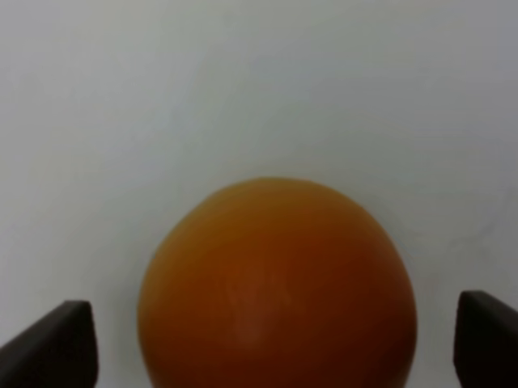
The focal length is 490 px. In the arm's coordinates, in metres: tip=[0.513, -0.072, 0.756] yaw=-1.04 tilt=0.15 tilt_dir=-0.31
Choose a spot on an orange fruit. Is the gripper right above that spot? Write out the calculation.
Orange fruit: at (271, 275)
Spot straight below the gripper: (277, 322)
Offset right in the picture ≈ -0.003 m
Offset up in the picture ≈ 0.022 m
Picture right, in the arm's axes = (cos(yaw), sin(yaw)) = (cos(-1.04), sin(-1.04)) = (0.506, -0.862)
Picture up, in the arm's axes = (-sin(yaw), cos(yaw)) = (0.862, 0.506)
Move = offset right × picture right + offset up × picture up = -0.003 × (0.506, -0.862) + 0.022 × (0.862, 0.506) = (0.017, 0.014) m
Target = tip + move = (0.513, -0.072) + (0.017, 0.014) = (0.530, -0.058) m
Distance to move = √(0.017² + 0.014²) = 0.022 m
Lined up (within 0.02 m)? 0.022 ≥ 0.02, so no
